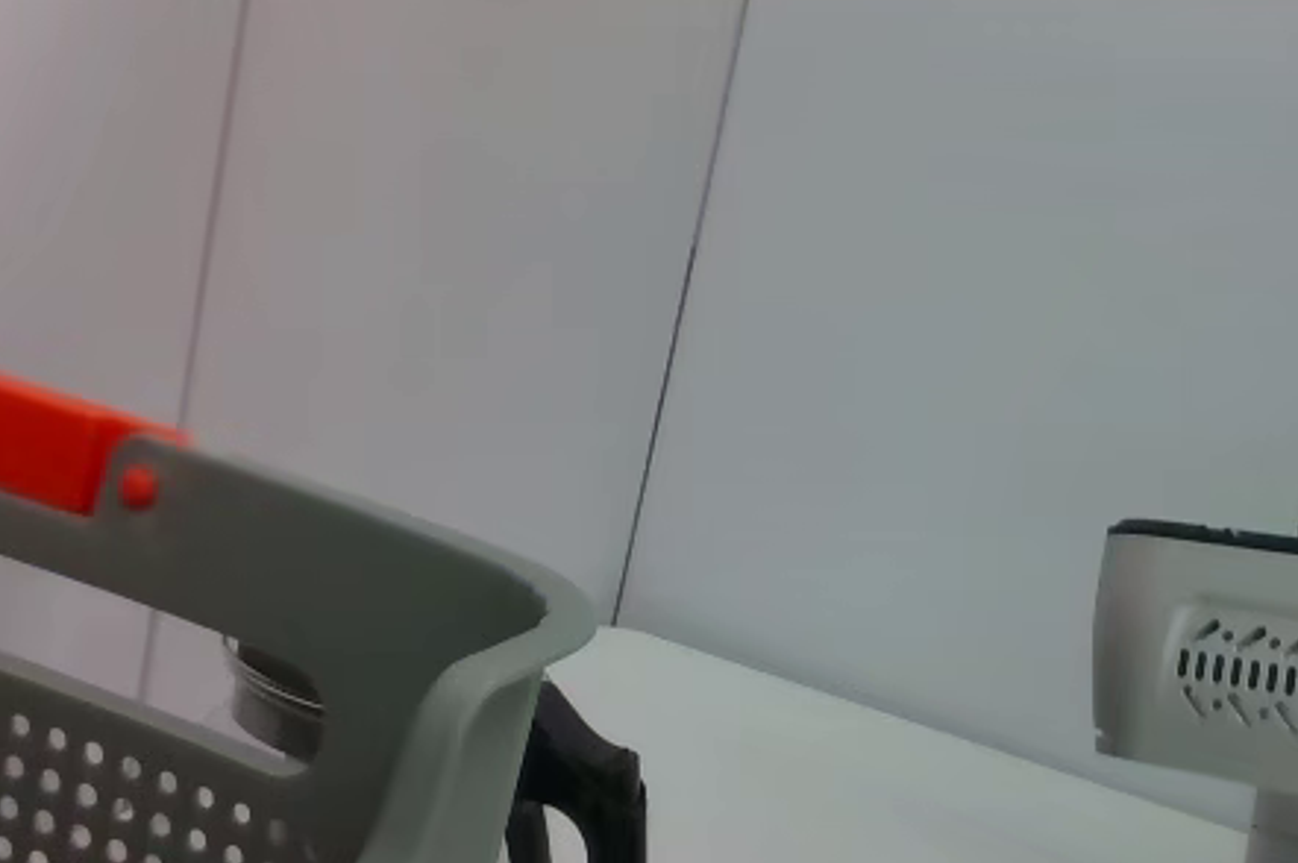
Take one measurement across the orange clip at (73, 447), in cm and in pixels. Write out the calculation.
Physical size ≈ 2.4 cm
Edges: (54, 509), (88, 403)
Apparent size = √((88 - 54)² + (509 - 403)²) = 111 px
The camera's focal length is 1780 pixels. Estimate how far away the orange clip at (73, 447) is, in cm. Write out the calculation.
Depth = focal length × physical size / apparent size = 1780 × 2.4 / 111 = 38.5 cm
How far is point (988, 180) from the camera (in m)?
0.881
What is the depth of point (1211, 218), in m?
0.853
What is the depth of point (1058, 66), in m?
0.862
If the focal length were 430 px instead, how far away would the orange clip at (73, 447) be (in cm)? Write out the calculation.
Depth = focal length × physical size / apparent size = 430 × 2.4 / 111 = 9.3 cm
